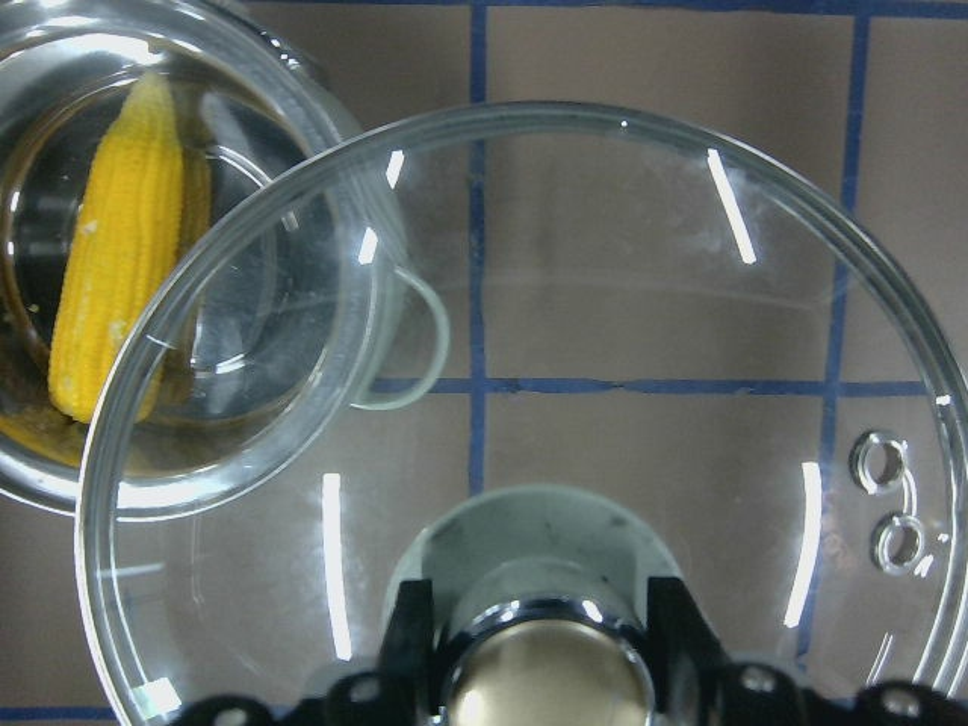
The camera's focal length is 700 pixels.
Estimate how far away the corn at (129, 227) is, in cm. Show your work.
Physical size ~ 17.9 cm
Edges: (81, 421), (166, 80)
Size in the image = sqrt((166 - 81)**2 + (421 - 80)**2) = 351 px
Depth = focal length * physical size / size in the image = 700 * 17.9 / 351 = 35.7 cm
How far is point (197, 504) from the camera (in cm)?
31.2
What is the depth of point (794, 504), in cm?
46.8
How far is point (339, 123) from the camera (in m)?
0.321
